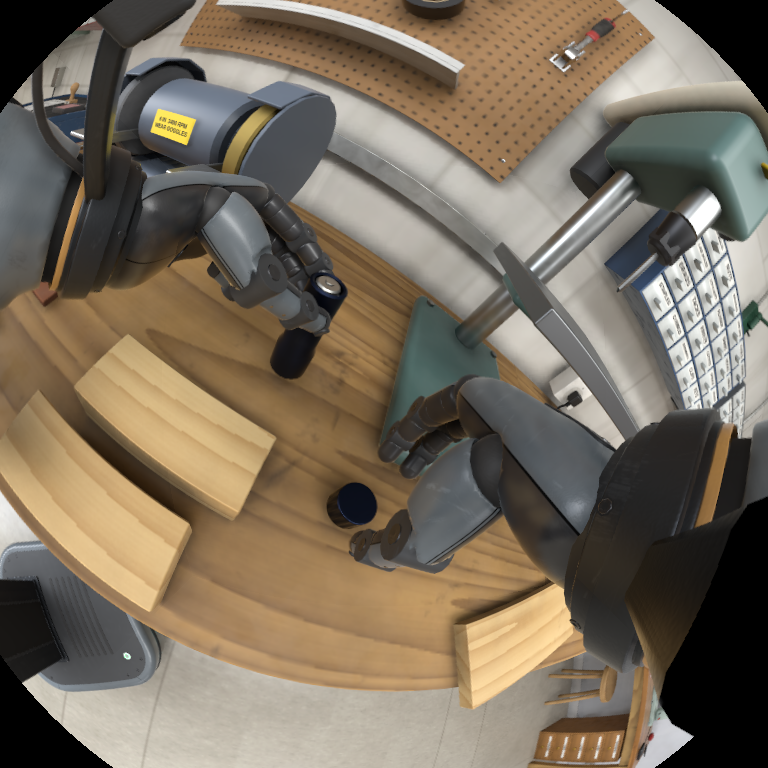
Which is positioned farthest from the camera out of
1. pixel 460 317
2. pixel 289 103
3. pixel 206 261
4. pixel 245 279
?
pixel 460 317

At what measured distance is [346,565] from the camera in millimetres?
187

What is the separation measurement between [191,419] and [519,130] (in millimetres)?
630

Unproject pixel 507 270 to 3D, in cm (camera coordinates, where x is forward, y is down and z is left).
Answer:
(23.6, -10.7, -11.7)

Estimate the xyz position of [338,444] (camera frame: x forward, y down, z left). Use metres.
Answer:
(0.250, 0.055, 0.041)

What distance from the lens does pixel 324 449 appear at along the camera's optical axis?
0.239 meters

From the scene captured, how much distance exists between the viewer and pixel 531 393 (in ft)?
2.074

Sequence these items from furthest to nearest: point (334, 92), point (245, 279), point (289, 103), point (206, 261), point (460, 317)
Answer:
point (460, 317)
point (334, 92)
point (206, 261)
point (289, 103)
point (245, 279)

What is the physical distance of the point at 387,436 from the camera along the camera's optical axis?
0.624ft

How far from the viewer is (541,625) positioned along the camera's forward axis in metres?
0.218

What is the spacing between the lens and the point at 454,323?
1.618 feet

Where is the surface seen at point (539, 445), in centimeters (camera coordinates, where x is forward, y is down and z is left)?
(6.5, 1.6, -4.0)

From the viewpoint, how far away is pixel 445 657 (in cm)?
16.7

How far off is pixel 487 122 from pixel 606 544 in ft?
1.962

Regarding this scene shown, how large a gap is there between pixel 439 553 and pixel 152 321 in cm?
28.4

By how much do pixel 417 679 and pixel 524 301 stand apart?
32.0 cm

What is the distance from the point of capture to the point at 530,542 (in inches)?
2.17

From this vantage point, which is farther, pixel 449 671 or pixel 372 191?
pixel 372 191

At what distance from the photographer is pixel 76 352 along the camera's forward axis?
0.437ft

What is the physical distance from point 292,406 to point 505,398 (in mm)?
196

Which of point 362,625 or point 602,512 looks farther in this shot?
point 362,625

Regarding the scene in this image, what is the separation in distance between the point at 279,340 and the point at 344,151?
44.9 cm
